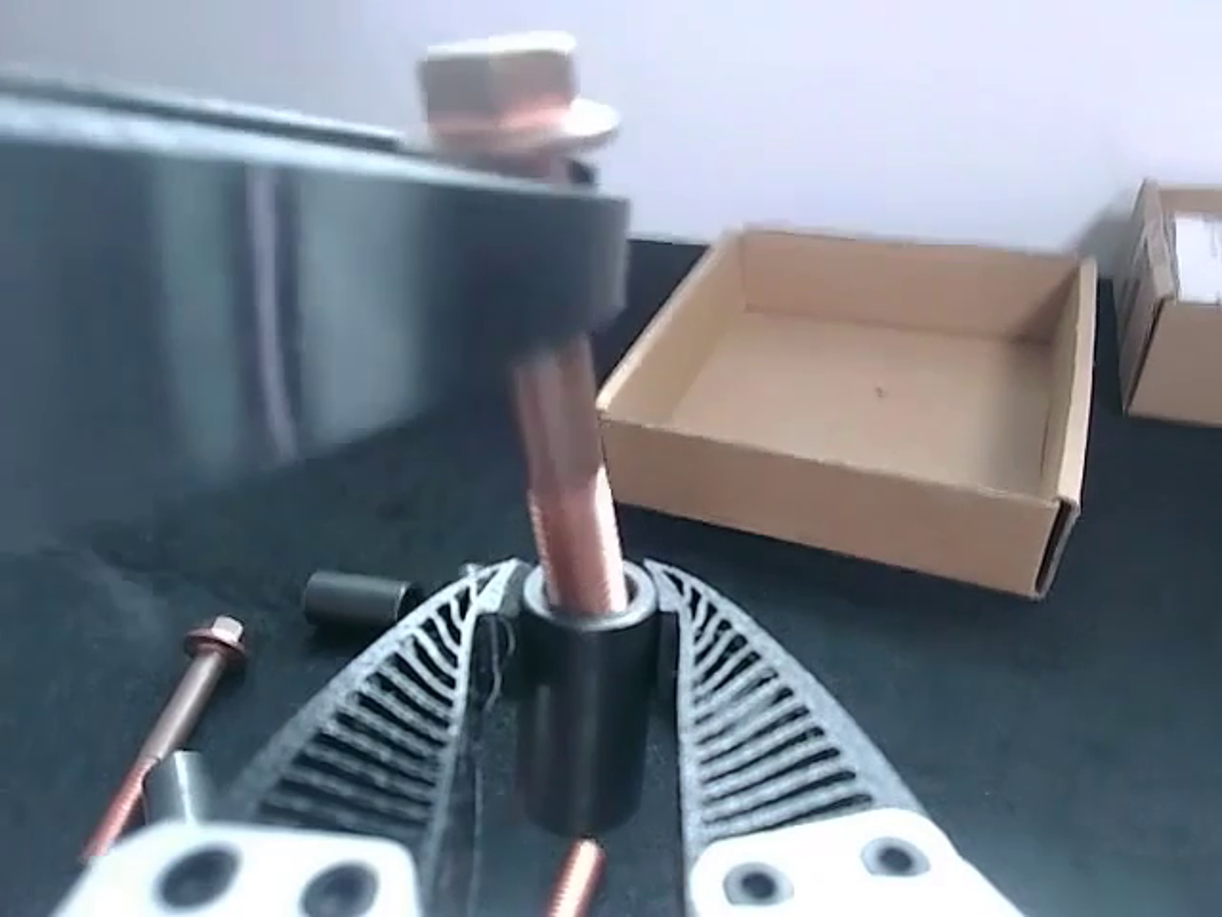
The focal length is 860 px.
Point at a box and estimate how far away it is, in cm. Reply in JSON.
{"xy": [850, 396], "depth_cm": 35.2}
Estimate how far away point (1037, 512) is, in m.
0.245
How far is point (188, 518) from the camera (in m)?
0.336
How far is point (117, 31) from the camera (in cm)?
57.3
